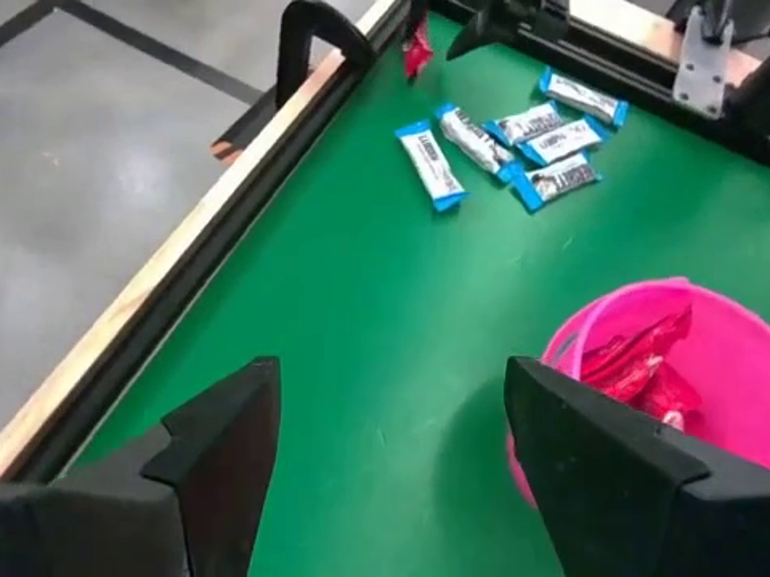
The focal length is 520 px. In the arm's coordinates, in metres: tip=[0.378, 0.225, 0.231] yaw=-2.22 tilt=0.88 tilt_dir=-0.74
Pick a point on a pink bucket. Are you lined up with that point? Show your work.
Pink bucket: pixel (769, 419)
Spot straight below the gripper: (326, 519)
Gap right in the image ≈ 0.245 m
Gap up in the image ≈ 0.046 m
Image right, in the arm's axes = (cos(yaw), sin(yaw)) = (cos(-2.22), sin(-2.22)) = (-0.605, -0.797)
Image up, in the arm's axes = (-sin(yaw), cos(yaw)) = (0.797, -0.605)
Move = gap right × image right + gap up × image up = 0.245 × (-0.605, -0.797) + 0.046 × (0.797, -0.605) = (-0.112, -0.223) m
Goal = tip + move = (0.378, 0.225) + (-0.112, -0.223) = (0.266, 0.002) m
Length of the move = √((-0.112)² + (-0.223)²) = 0.250 m
Lined up (within 0.02 m)? 0.250 ≥ 0.02, so no
